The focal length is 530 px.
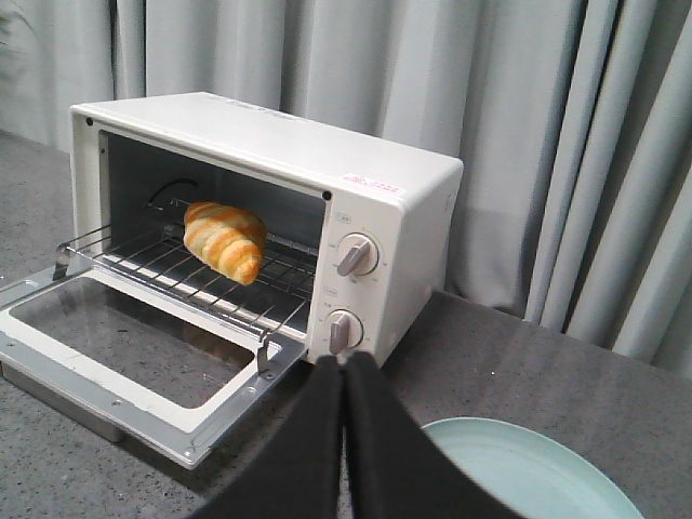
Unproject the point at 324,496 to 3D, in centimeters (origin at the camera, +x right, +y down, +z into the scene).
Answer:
(-0.3, 3.0, 6.4)

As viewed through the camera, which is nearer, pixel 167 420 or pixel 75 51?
pixel 167 420

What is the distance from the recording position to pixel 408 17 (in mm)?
676

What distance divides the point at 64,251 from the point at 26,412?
18.9cm

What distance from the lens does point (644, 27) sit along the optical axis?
568mm

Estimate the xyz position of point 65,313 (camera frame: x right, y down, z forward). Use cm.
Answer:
(-29.7, 6.8, 55.6)

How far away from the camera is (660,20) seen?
57.9 centimetres

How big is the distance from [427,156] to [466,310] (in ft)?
0.77

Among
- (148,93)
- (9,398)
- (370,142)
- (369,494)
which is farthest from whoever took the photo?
(148,93)

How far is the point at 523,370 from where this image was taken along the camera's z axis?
0.61m

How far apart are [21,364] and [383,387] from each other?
43.5 cm

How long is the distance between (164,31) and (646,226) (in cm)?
73.2

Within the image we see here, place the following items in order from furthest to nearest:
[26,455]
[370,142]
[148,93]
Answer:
[148,93] → [370,142] → [26,455]

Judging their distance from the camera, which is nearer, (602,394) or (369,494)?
(369,494)

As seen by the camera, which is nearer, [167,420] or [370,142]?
[167,420]

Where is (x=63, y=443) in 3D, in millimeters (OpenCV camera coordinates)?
(-220, 150, 410)

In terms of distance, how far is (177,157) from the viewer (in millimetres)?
658

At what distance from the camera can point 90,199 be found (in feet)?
1.88

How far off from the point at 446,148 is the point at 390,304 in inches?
12.32

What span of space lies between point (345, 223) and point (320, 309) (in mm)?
90

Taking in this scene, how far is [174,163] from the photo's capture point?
656 millimetres

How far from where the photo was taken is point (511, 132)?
67.9 centimetres

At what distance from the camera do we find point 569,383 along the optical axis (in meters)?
0.60
